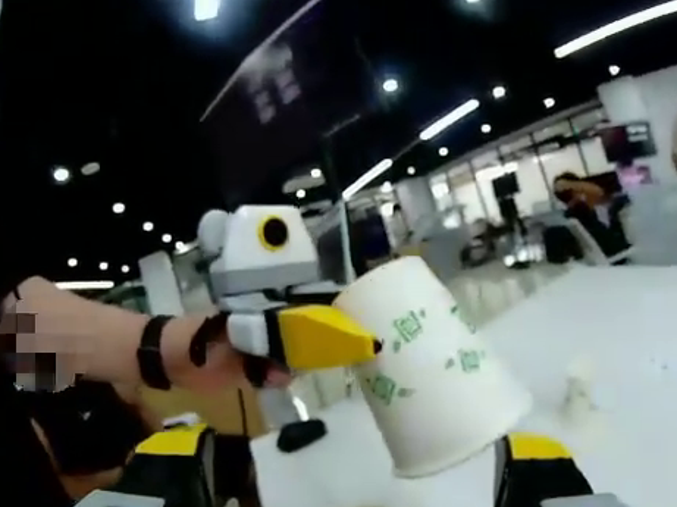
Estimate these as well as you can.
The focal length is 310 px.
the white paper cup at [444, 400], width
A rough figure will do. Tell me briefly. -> 5cm, roughly.
